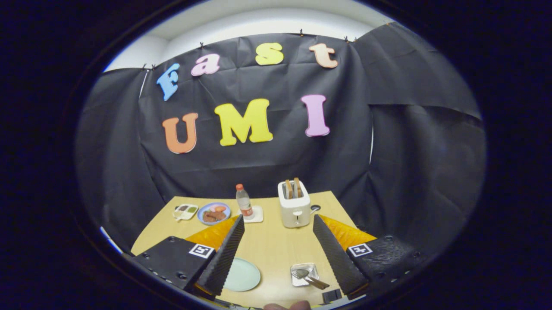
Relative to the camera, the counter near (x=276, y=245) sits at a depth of 44.4 cm.
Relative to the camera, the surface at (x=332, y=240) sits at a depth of 8.6 cm.
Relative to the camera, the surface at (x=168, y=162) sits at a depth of 79.9 cm.
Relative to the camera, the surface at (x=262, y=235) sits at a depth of 50.6 cm.
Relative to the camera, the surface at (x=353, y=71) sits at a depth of 68.5 cm.
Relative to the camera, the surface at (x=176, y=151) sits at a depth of 78.2 cm.
